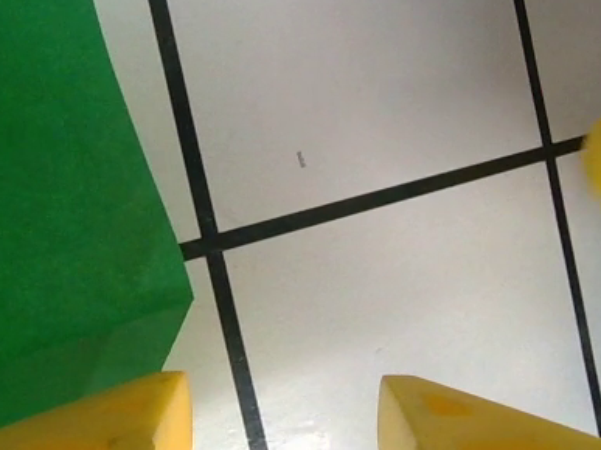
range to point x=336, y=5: 0.143 m
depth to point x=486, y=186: 0.164 m
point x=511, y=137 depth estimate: 0.167 m
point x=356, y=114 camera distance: 0.146 m
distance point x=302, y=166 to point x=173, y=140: 0.030 m
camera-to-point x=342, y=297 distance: 0.146 m
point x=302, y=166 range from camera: 0.140 m
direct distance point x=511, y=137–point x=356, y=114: 0.049 m
